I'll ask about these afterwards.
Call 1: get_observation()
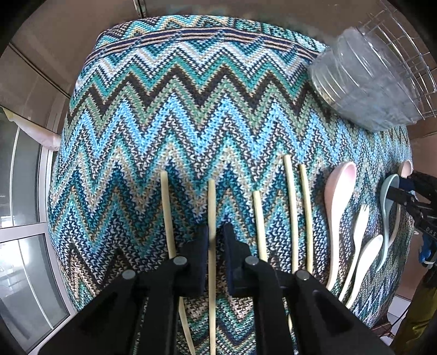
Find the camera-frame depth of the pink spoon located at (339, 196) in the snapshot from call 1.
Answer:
0.116 m.
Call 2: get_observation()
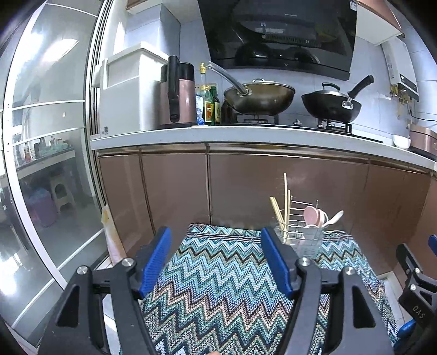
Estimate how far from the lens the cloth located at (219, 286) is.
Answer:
0.340 m.
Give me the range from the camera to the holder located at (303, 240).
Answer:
0.355 m.
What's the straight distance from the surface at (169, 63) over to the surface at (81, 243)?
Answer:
1.029 m.
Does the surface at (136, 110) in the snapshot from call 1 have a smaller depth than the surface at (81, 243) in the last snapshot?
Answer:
Yes.
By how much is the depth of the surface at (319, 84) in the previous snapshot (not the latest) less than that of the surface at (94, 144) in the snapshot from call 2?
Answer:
0.461 m.
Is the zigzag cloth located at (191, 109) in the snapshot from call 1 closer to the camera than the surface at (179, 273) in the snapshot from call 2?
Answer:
Yes.
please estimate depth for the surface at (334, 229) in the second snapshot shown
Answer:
0.500 m.
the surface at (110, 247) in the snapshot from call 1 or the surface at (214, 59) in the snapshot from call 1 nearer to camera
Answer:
The surface at (110, 247) in the snapshot from call 1.
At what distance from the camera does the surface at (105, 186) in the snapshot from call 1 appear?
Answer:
0.111 m.
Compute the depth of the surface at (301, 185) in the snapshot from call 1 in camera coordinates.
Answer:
0.128 m.
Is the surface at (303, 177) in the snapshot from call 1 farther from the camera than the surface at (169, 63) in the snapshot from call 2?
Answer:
No.
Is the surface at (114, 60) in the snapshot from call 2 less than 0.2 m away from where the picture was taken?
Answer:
No.
